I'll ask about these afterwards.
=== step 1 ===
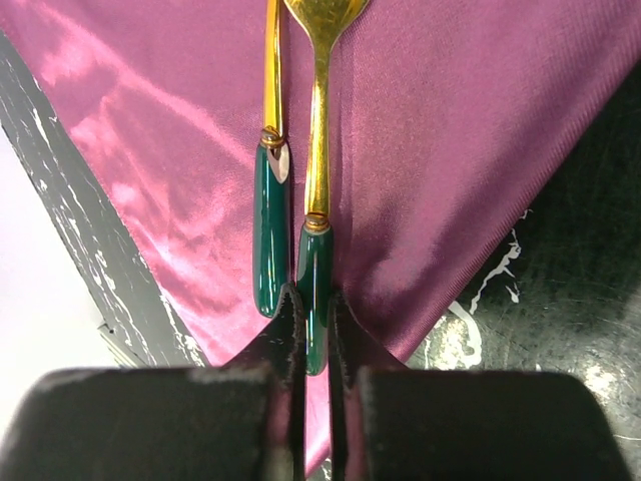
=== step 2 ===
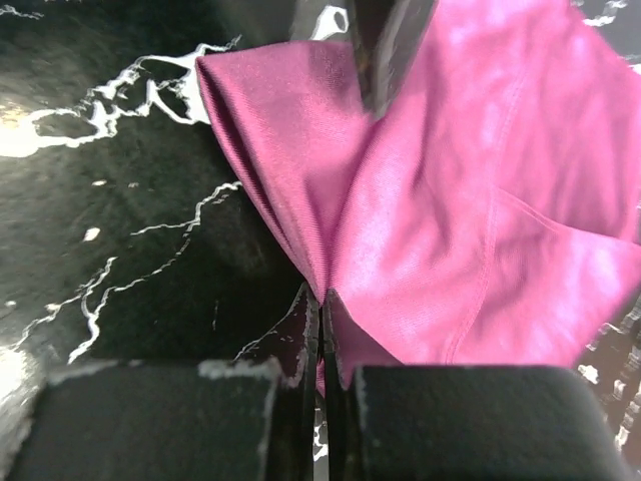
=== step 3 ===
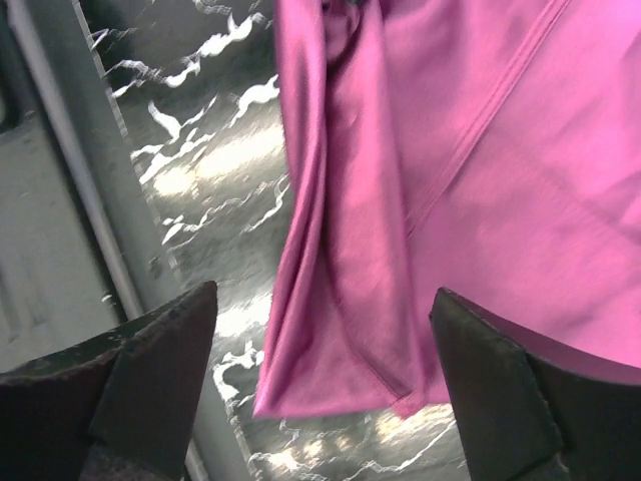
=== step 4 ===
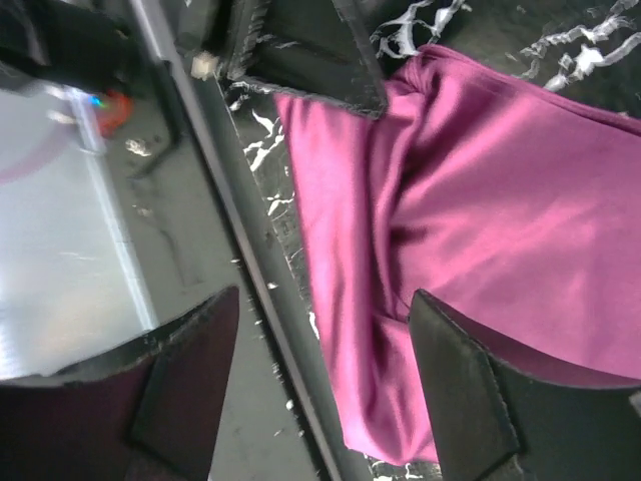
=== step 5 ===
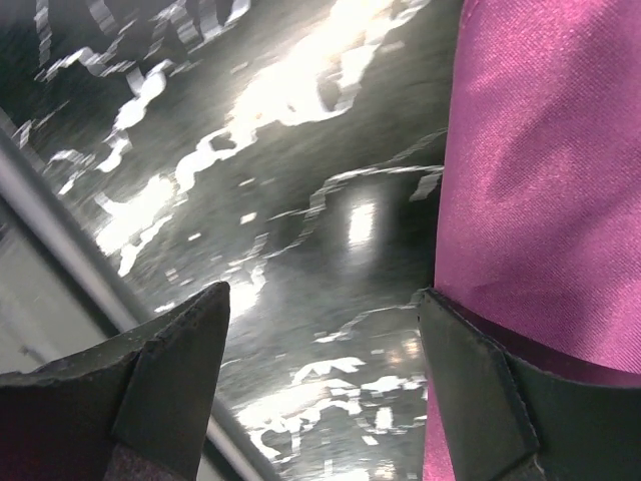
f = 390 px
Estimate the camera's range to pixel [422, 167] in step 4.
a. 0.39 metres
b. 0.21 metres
b
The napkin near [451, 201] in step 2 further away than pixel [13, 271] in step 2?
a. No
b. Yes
b
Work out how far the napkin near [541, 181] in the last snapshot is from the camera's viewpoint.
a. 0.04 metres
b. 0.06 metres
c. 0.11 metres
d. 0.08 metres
c
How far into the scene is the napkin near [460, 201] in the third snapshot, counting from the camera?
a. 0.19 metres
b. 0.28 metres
a
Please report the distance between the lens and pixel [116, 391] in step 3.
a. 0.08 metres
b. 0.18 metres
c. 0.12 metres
a
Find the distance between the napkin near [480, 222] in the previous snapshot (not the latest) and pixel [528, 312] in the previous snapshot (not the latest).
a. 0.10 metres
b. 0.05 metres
b
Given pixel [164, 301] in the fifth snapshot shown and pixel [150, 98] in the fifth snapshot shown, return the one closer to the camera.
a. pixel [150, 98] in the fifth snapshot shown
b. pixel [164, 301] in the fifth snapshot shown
a
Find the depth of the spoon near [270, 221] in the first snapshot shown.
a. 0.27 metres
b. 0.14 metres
b
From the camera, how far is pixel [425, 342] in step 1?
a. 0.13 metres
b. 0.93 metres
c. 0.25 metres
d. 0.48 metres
a
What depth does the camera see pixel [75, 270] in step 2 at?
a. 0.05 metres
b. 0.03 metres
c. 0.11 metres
c
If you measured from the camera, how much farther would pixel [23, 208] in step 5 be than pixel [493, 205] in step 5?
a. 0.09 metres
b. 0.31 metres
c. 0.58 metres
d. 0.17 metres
a
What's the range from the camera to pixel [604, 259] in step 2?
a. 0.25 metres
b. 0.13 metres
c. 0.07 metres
a
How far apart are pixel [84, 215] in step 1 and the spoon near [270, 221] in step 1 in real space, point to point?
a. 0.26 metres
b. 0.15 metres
a
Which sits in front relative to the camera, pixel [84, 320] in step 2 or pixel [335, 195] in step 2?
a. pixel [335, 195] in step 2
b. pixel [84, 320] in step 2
b
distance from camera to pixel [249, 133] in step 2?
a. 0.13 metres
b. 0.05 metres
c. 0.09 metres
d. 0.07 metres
a
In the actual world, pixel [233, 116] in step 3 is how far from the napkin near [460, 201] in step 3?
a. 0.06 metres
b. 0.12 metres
b
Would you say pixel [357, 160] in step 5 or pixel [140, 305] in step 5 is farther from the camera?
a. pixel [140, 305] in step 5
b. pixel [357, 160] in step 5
a
